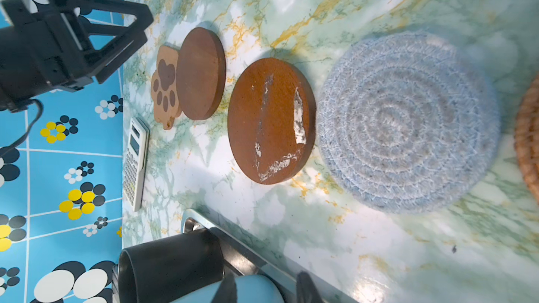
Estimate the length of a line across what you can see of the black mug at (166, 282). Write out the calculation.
Physical size ≈ 12.6 cm
Opposite edges: (118, 295), (224, 268)
Size in pixels = √((224 − 118)² + (295 − 268)²) = 109 px
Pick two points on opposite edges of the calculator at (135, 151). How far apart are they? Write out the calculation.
Physical size ≈ 17.5 cm
Opposite edges: (130, 204), (139, 120)
Size in pixels = √((139 − 130)² + (204 − 120)²) = 84 px
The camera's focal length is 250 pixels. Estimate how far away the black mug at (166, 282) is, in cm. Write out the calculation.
Distance = focal length × physical size / size in pixels = 250 × 12.6 / 109 = 28.9 cm
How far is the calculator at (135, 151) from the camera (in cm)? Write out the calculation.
Distance = focal length × physical size / size in pixels = 250 × 17.5 / 84 = 52.1 cm
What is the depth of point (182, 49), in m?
0.341
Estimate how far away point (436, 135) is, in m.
0.139
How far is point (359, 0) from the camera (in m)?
0.174
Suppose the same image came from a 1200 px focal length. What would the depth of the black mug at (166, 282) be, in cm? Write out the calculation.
Distance = focal length × physical size / size in pixels = 1200 × 12.6 / 109 = 138.7 cm
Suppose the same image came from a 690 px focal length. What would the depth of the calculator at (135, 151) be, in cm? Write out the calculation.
Distance = focal length × physical size / size in pixels = 690 × 17.5 / 84 = 143.8 cm
